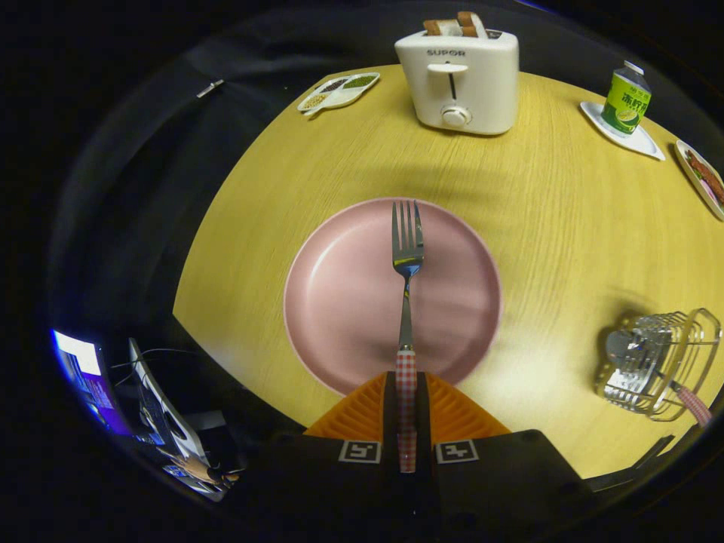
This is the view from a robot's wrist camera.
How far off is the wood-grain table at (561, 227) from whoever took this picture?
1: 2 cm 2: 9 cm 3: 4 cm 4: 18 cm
4
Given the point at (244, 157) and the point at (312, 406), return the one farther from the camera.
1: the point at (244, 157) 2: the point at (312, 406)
1
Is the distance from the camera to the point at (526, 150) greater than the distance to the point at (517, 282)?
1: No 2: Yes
2
